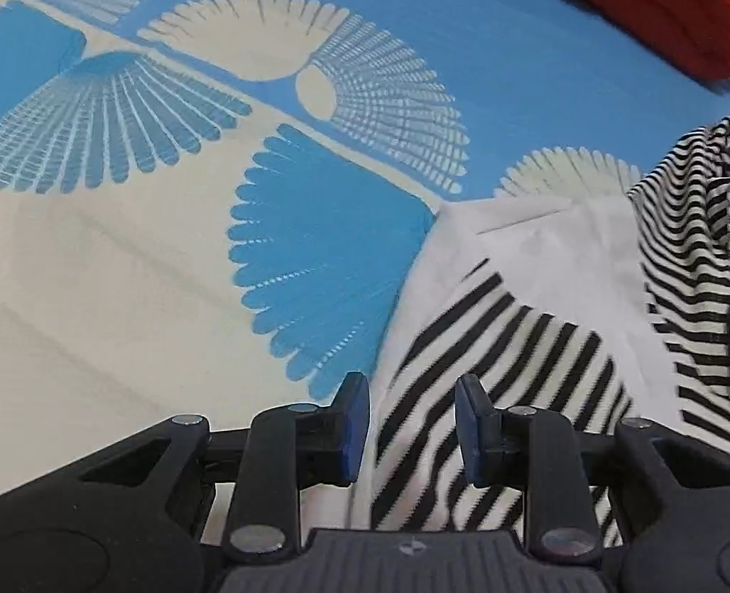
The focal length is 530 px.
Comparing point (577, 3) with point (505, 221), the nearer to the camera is point (505, 221).
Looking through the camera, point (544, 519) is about 7 cm away.
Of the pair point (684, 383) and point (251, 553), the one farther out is point (684, 383).
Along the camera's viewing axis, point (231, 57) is 37 cm out.
